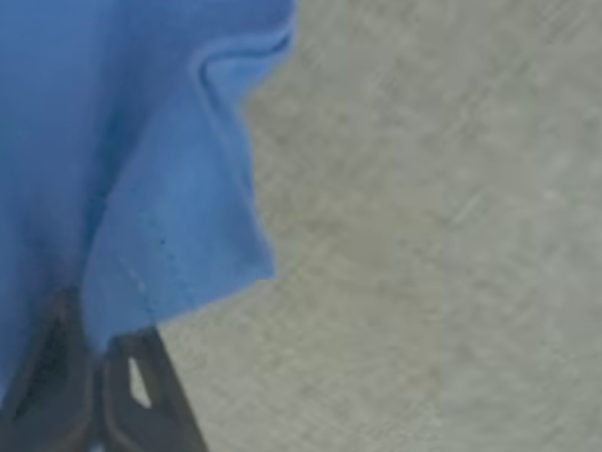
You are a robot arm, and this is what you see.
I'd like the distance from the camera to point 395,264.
13.3 cm

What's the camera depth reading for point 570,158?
14.0 cm

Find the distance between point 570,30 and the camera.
13.3 cm

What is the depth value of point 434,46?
13.1 cm

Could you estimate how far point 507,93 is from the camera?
13.7 cm

